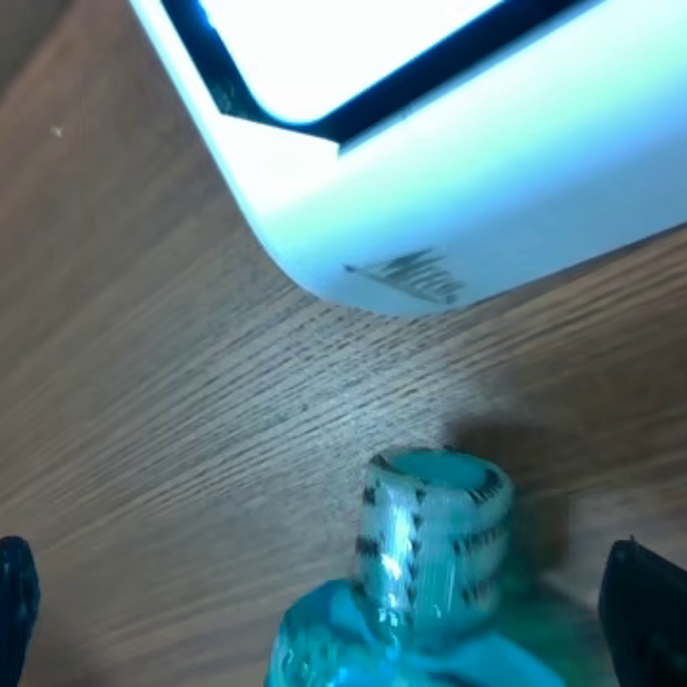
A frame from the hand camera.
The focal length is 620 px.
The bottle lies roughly 1.7 in from the fingertips.
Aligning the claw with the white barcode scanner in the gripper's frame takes 0.8 in right and 2.4 in up.
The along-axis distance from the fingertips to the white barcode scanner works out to 0.7 in.
